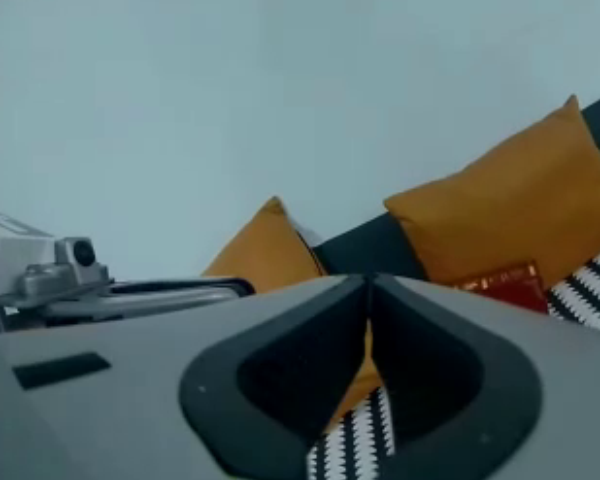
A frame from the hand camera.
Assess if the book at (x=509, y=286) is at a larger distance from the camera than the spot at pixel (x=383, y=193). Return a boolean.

false

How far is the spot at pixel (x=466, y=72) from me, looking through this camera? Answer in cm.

roughly 57.1 cm

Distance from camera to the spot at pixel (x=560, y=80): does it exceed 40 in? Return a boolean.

false

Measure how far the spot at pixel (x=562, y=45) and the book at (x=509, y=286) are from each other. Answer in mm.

roughly 684 mm

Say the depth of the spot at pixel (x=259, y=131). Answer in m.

roughly 0.738 m

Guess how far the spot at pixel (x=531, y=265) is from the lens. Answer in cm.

roughly 47.3 cm

